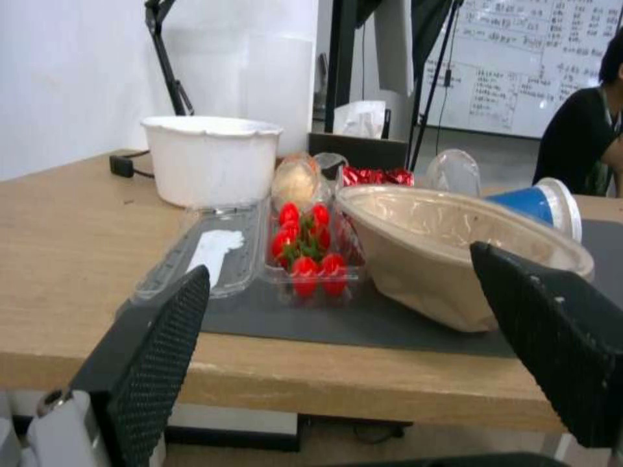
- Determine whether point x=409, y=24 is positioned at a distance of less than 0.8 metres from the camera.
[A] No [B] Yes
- A
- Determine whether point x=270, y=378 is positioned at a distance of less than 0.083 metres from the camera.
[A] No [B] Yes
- A
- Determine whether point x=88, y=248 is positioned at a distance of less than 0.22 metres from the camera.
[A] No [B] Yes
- A
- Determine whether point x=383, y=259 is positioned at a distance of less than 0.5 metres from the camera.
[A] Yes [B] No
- A
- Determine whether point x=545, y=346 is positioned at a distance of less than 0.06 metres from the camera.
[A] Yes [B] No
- B
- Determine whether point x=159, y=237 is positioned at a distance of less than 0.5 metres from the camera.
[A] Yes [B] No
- A
